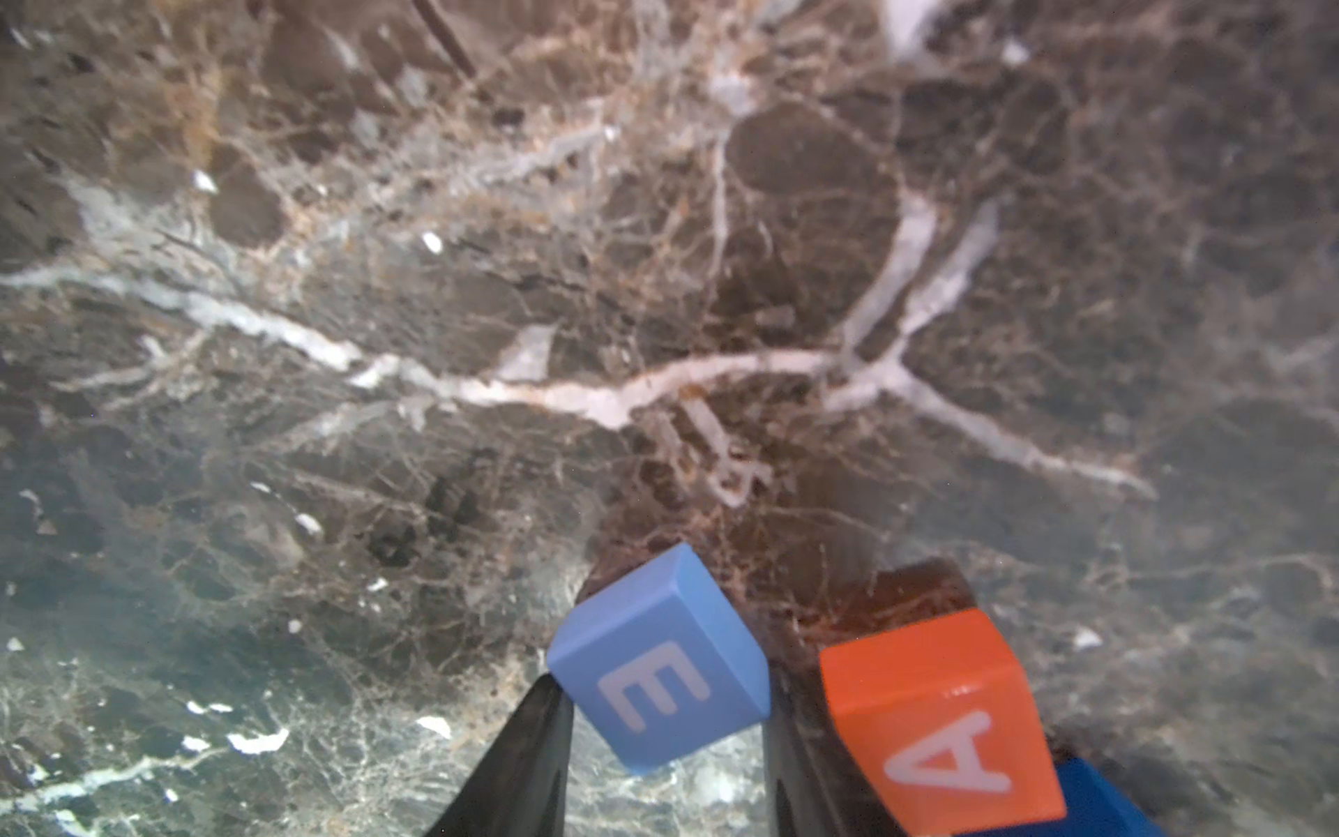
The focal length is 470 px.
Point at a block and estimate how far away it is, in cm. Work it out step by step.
Location: (657, 660)
Opposite edges: (588, 717), (739, 616)
Apparent size = √((739 - 588)² + (717 - 616)²) = 182 px
Actual size ≈ 3.2 cm
Distance = focal length · actual size / apparent size = 470 · 3.2 / 182 = 8.3 cm
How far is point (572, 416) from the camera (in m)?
0.089
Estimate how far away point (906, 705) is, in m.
0.076
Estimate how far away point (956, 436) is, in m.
0.078
